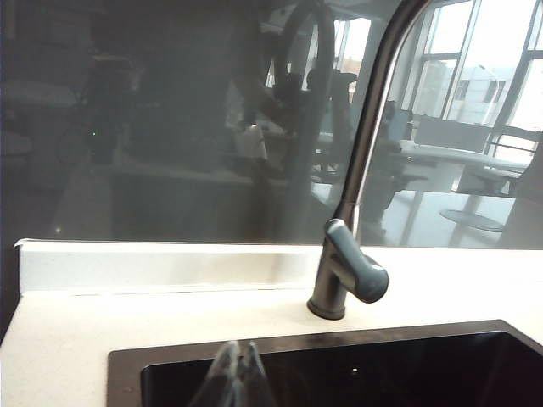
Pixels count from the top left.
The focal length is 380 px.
**fingertips to the faucet seen at column 345, row 269, forward component along the tool axis only?**
0.259 meters

**If I wanted my jaws lined up with the faucet seen at column 345, row 269, how far would I slide sideways?**
right: 0.078 meters

